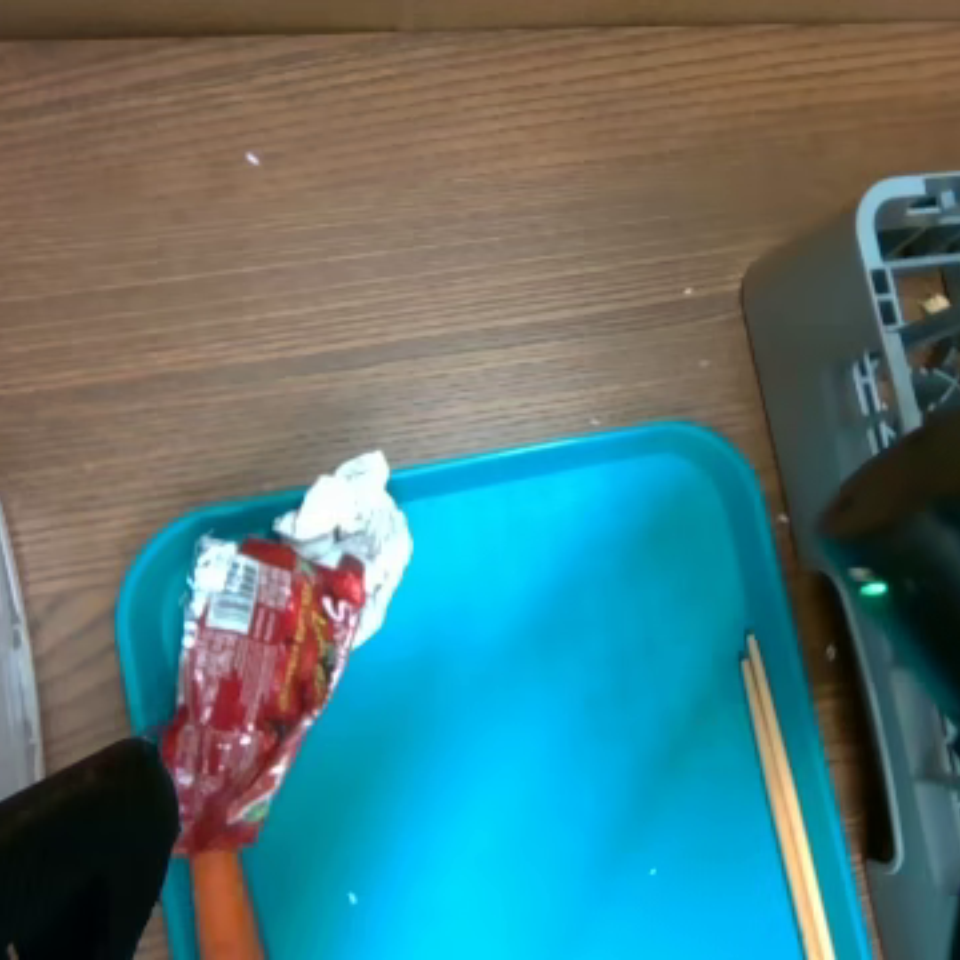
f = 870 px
fingertip-to-teal tray @ (521, 814) displacement: 3.1 centimetres to the left; 24.6 centimetres down; 22.4 centimetres forward.
the red snack wrapper @ (278, 604) ahead of fingertips along the gripper's axis: 22.9 centimetres.
the red snack wrapper @ (278, 604) offset from gripper (L/R): 12.8 centimetres to the left.
